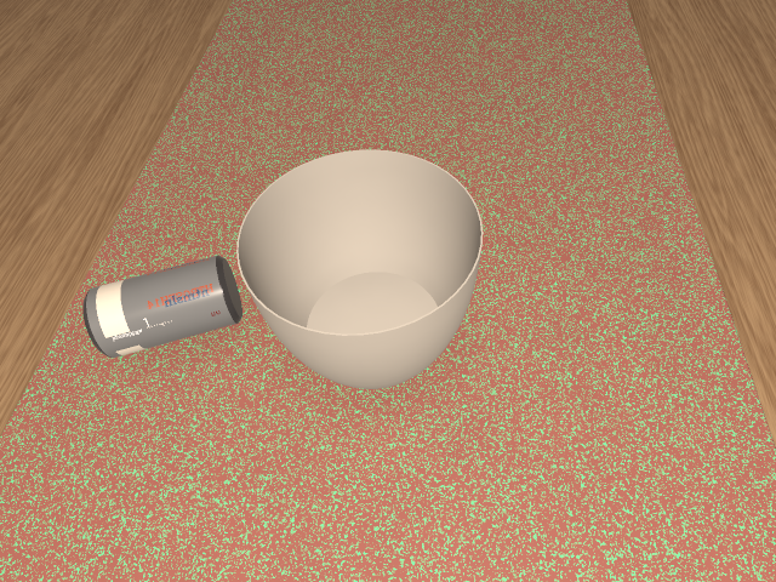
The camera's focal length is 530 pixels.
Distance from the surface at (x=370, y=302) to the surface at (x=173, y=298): 0.18 m
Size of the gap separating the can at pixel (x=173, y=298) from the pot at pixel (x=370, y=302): 0.04 m
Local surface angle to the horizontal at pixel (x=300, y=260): 76°
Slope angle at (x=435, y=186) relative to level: 88°
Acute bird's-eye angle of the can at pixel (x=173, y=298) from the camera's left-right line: 17°
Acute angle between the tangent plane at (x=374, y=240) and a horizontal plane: 72°
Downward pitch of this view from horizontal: 54°
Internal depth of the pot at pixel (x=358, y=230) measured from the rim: 0.13 m
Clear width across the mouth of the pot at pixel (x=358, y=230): 0.18 m
